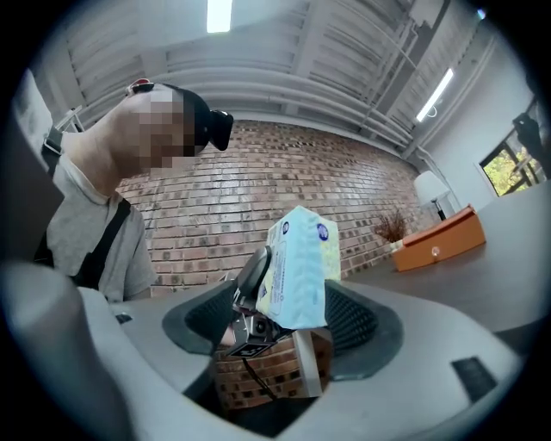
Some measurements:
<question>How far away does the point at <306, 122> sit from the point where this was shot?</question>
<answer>~1267 mm</answer>
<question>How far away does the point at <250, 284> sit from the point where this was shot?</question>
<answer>~155 mm</answer>
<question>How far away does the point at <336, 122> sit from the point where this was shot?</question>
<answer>~1516 mm</answer>
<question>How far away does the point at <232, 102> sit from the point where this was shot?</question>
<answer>~1139 mm</answer>
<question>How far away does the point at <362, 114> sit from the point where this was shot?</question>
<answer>~1193 mm</answer>
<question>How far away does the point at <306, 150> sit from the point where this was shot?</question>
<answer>~1009 mm</answer>
